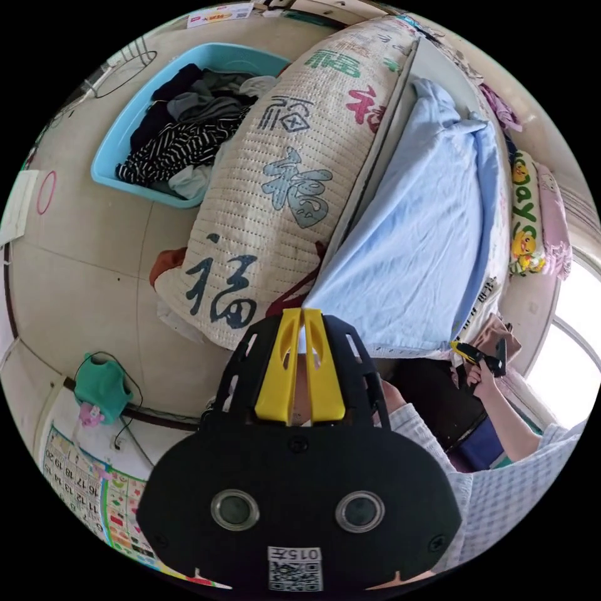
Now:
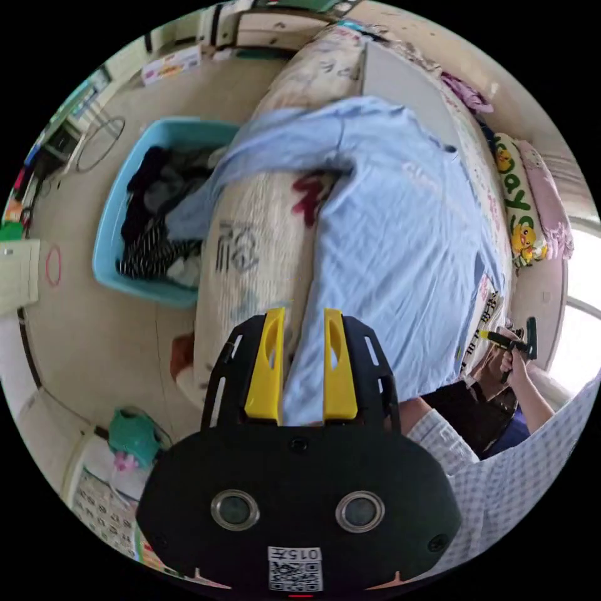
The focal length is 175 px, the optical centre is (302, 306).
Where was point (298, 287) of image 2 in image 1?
[342, 170]
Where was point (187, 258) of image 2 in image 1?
[197, 167]
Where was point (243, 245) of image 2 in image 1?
[294, 118]
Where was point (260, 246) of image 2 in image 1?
[312, 123]
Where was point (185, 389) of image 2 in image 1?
[165, 289]
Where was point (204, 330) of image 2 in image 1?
[219, 192]
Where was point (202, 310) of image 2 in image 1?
[224, 171]
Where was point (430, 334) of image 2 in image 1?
[441, 283]
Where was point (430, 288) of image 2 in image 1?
[448, 236]
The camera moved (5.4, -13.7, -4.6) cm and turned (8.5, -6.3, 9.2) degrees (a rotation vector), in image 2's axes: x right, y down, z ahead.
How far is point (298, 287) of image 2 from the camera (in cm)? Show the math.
Same point in image 1: (342, 170)
Lens distortion: too large to triangulate
Depth ≈ 26.4 cm
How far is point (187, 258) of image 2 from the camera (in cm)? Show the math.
Same point in image 1: (197, 167)
Lens distortion: too large to triangulate
Depth ≈ 49.3 cm
